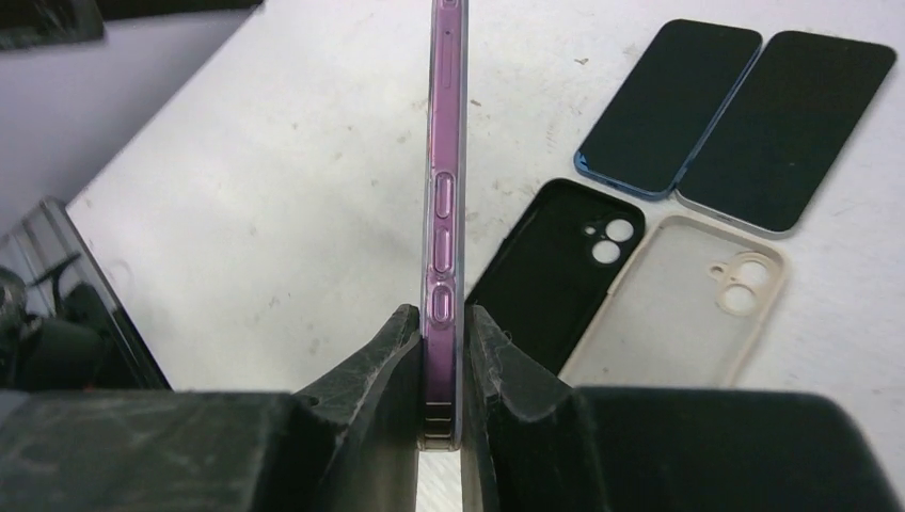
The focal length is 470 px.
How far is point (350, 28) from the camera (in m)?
0.510
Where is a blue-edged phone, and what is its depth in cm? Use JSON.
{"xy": [651, 128], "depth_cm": 32.0}
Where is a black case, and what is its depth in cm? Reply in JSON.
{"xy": [541, 287], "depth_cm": 30.2}
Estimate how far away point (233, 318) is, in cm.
39.0
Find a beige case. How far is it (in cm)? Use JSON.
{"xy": [670, 335], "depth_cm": 26.4}
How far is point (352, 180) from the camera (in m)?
0.409
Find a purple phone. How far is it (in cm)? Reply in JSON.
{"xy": [444, 194], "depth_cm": 12.0}
